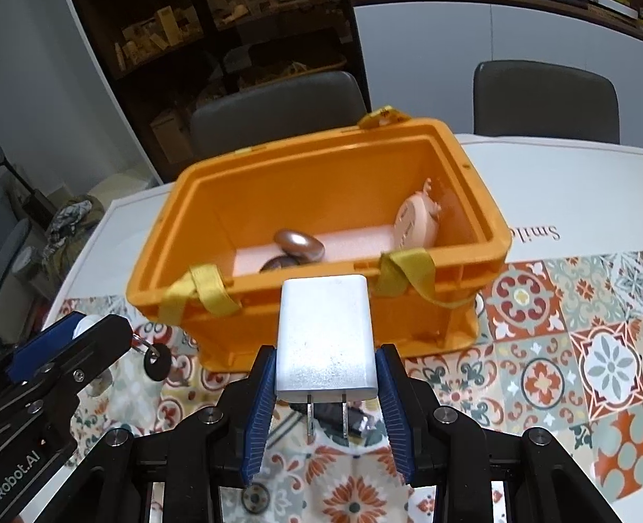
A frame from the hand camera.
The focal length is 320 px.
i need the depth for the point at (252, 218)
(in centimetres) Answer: 39.1
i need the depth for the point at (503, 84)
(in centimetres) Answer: 46.5
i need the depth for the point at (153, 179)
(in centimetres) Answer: 129.4
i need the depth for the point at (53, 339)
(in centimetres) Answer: 12.4
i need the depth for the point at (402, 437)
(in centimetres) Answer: 7.3
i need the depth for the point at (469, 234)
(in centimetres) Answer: 22.5
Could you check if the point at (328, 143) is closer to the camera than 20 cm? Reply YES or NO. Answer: NO
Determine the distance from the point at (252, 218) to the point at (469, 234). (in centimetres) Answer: 25.9
